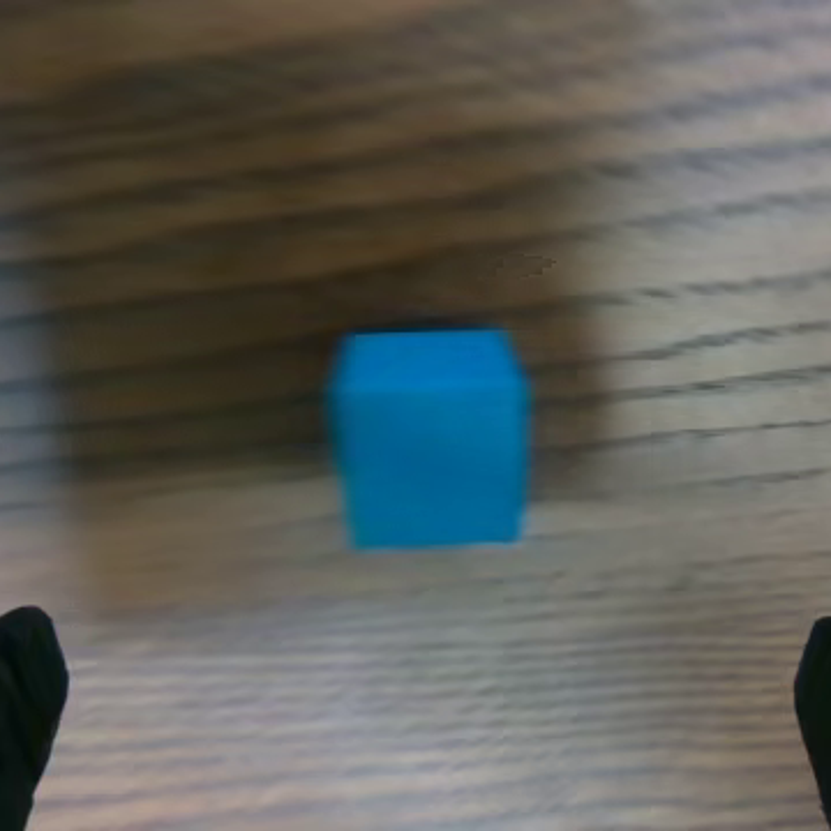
The blue cube at (430, 439) is the target. How far do I shift sideways and vertically to align? Answer in a sentence. -> The in-plane displacement between the gripper axis and the blue cube at (430, 439) amounts to 0.000 m to the right and 0.022 m up.
How far ahead of your fingertips is the blue cube at (430, 439), counting only the way the gripper faces? Answer in a sentence. -> To be level with the blue cube at (430, 439), the gripper must still advance 0.018 m.
